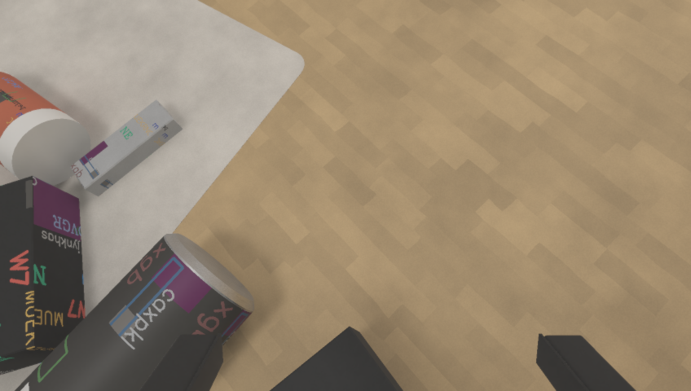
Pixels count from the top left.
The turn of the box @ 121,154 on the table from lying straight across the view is 41 degrees.
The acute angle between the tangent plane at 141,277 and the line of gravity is 67 degrees.
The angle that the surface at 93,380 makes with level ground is 13 degrees.
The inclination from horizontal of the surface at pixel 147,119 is 0 degrees.
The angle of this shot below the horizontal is 69 degrees.
